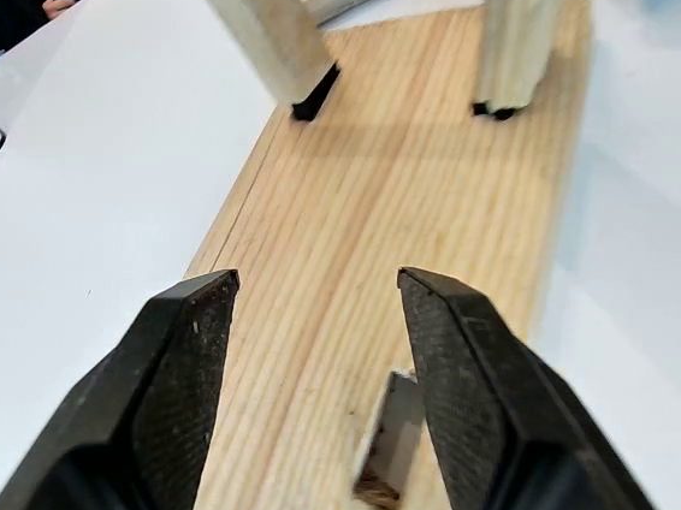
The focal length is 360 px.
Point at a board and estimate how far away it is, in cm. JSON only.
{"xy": [396, 181], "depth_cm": 16.6}
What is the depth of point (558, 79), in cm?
15.4
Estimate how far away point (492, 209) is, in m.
0.140
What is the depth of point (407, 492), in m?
0.112
